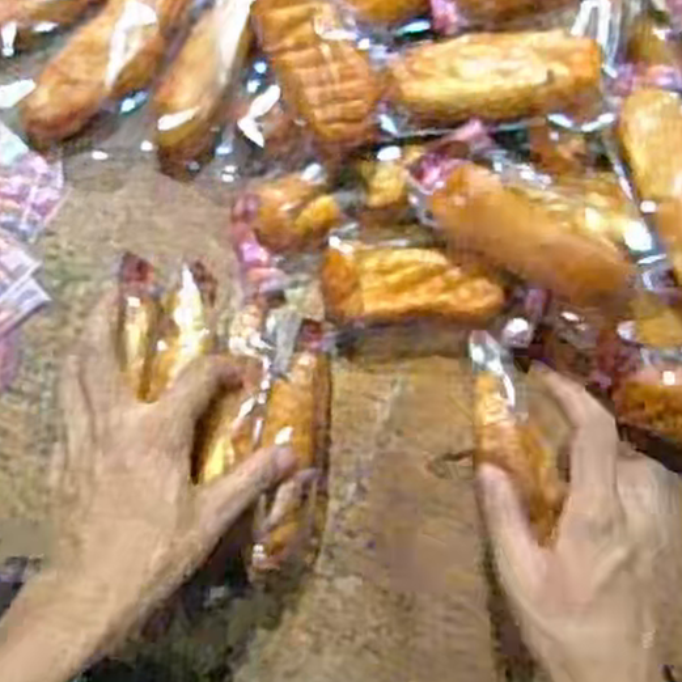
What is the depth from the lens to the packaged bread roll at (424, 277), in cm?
62.3
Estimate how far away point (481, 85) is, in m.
0.584
